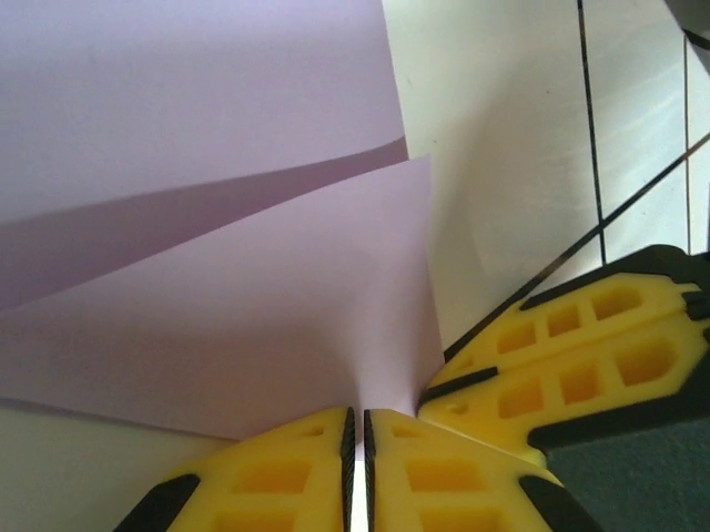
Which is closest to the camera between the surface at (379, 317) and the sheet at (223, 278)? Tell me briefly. Looks like the sheet at (223, 278).
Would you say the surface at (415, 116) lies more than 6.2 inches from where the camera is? no
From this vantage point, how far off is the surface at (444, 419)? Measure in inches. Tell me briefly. The surface at (444, 419) sits about 4.1 inches away.
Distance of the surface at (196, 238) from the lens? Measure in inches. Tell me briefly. 2.9 inches or so.
